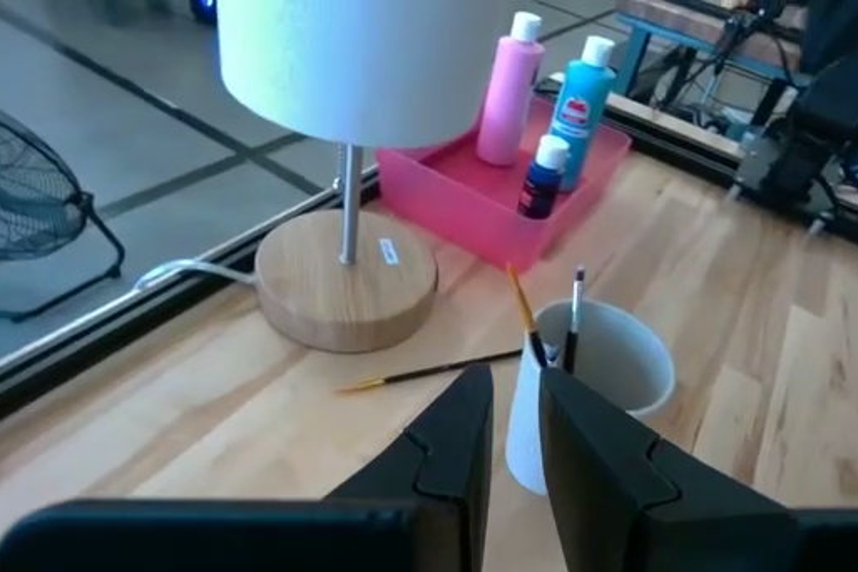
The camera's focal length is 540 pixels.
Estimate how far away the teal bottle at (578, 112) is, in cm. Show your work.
Actual size ~ 4.7 cm
Endpoints: (558, 105), (599, 119)
Apparent size = sqrt((599 - 558)**2 + (119 - 105)**2) = 43 px
Depth = focal length * actual size / apparent size = 540 * 4.7 / 43 = 59.0 cm
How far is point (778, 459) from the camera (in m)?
0.400
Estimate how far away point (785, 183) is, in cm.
68.8
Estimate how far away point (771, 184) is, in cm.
70.1
